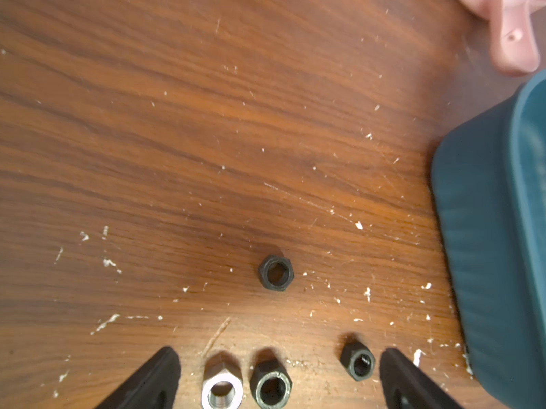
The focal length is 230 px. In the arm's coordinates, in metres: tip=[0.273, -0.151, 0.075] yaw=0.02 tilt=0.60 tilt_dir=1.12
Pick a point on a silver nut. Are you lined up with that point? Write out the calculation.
Silver nut: at (222, 389)
Going straight down, the gripper lands at: (249, 309)
Error right in the picture ≈ -0.018 m
Error up in the picture ≈ -0.043 m
Picture right, in the arm's axes = (cos(yaw), sin(yaw)) = (cos(0.02), sin(0.02)) = (1.000, 0.020)
Picture up, in the arm's axes = (-sin(yaw), cos(yaw)) = (-0.020, 1.000)
Move = error right × picture right + error up × picture up = -0.018 × (1.000, 0.020) + (-0.043) × (-0.020, 1.000) = (-0.017, -0.043) m
Goal = tip + move = (0.273, -0.151) + (-0.017, -0.043) = (0.256, -0.194) m
Length of the move = √((-0.017)² + (-0.043)²) = 0.046 m
Lined up (within 0.02 m)? 0.046 ≥ 0.02, so no
